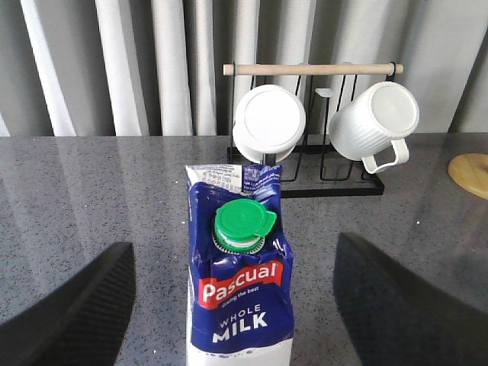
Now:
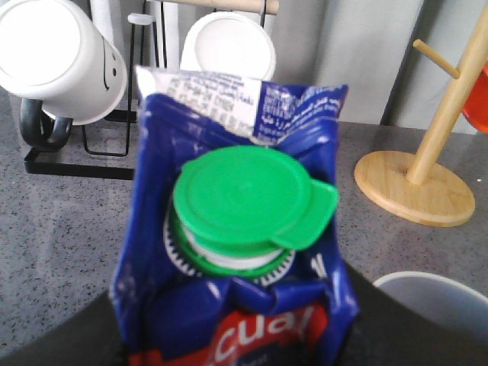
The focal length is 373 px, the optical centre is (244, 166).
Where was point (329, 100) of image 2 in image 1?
moved
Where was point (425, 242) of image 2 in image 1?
out of view
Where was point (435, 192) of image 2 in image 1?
out of view
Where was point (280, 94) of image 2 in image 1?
moved
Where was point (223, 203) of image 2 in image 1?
moved
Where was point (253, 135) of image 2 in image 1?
moved
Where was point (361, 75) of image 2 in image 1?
[434, 97]
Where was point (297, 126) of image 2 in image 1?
moved
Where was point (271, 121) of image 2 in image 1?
moved
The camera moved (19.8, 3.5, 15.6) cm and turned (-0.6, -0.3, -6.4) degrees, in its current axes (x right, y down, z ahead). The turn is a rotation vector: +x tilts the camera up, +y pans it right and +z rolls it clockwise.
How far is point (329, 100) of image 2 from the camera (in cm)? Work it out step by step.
Match in image 1: it moved, so can't triangulate
Depth ≈ 8.7 cm
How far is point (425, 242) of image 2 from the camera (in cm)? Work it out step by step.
Match in image 1: out of view, so can't triangulate
Depth ≈ 36.1 cm
